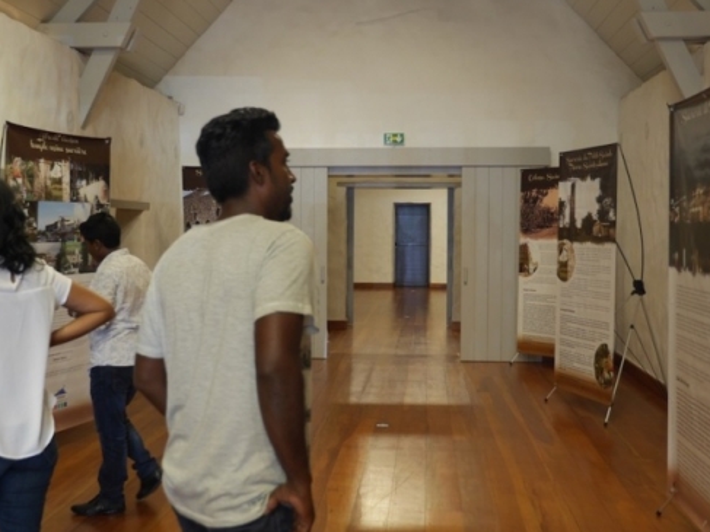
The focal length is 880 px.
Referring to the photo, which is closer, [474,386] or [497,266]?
[474,386]

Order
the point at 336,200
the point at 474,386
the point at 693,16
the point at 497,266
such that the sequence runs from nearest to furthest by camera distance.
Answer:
1. the point at 693,16
2. the point at 474,386
3. the point at 497,266
4. the point at 336,200

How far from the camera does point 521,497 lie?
4984 mm

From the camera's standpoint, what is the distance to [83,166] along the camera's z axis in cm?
635

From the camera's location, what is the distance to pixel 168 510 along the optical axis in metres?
4.64

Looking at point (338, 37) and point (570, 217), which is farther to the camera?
point (338, 37)

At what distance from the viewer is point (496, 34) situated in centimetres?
1004

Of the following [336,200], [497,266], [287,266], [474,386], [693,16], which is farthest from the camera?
[336,200]

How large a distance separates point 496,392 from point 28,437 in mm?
6407

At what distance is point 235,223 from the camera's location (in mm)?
1679

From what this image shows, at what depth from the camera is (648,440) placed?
634 cm

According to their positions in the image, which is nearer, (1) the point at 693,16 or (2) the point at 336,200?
(1) the point at 693,16

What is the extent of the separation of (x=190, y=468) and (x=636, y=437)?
539 cm

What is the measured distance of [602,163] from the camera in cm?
694

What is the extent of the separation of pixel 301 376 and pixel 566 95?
8995 mm

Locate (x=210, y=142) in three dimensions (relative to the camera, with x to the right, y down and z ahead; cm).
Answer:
(-28, -24, 171)

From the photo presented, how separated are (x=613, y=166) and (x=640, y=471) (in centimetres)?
242

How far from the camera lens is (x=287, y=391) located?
5.17 feet

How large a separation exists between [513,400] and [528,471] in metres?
2.39

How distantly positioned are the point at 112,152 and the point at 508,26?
4738 millimetres

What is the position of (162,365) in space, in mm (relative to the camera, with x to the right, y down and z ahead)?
(-404, 208, 1823)

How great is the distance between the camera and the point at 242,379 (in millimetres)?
1622

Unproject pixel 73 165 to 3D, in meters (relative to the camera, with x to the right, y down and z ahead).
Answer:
(-2.02, -0.72, 6.23)
